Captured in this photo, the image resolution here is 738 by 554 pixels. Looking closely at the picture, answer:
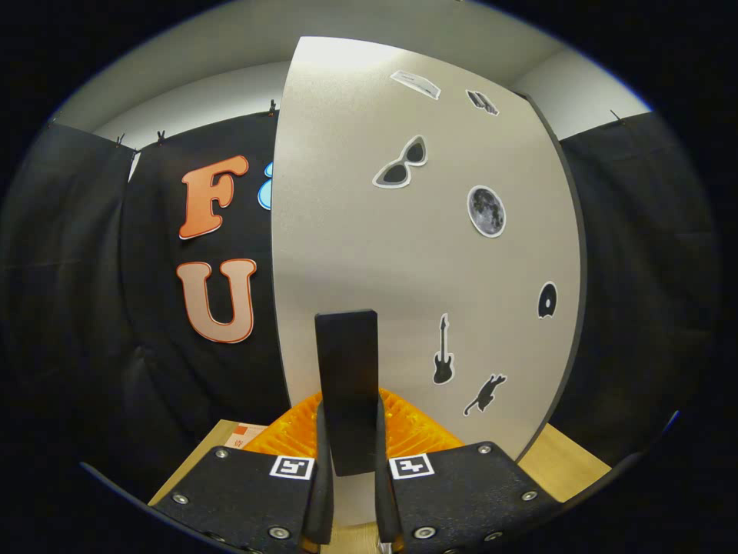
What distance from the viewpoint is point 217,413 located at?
71.8 centimetres

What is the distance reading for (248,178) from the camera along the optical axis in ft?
2.400

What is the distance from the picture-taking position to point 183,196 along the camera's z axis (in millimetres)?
701

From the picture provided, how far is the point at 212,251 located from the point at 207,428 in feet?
2.741

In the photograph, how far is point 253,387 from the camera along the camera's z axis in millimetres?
720

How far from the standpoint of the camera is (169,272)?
69.4 cm

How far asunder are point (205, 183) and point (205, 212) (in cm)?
13.7

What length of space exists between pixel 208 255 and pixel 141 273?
335 mm

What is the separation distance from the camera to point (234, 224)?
72.2cm

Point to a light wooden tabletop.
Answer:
(569, 462)

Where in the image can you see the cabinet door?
(380, 254)

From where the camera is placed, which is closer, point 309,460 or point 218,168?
point 309,460

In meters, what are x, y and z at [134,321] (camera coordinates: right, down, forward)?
(-0.861, 0.178, 0.617)

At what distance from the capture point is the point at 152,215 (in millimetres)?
679

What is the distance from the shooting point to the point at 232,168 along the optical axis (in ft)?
2.376

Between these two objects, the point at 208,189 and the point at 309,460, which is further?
the point at 208,189

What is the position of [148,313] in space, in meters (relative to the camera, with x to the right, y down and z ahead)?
(-0.819, 0.148, 0.667)

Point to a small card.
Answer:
(248, 435)

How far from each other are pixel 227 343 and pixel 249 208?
516 mm
